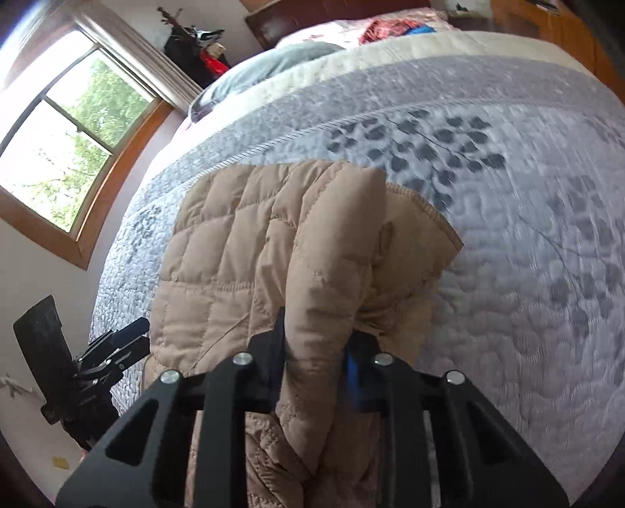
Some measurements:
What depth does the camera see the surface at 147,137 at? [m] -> Somewhere near 1.337 metres.
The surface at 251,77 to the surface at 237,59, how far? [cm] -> Just about 185.3 centimetres.
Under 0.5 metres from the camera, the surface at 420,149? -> yes
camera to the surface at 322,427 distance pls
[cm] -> About 9.2 centimetres from the camera.
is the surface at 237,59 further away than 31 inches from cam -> yes
